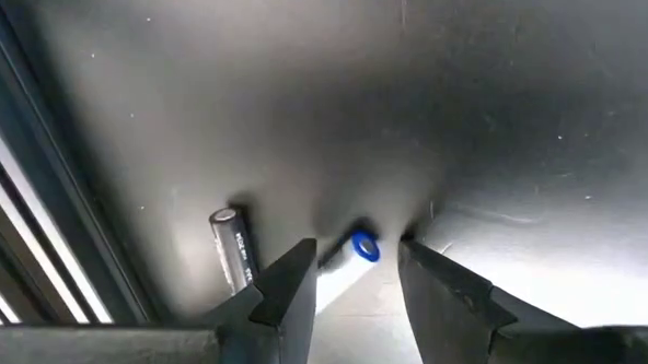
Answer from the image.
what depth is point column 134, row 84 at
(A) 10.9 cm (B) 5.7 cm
A
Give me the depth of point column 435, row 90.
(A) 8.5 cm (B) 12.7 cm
A
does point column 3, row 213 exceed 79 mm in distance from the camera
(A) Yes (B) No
A
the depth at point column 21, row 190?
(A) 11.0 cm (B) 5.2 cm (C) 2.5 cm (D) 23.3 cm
A
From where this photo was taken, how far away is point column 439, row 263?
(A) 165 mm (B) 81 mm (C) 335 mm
B
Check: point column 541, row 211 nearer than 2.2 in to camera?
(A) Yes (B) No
B
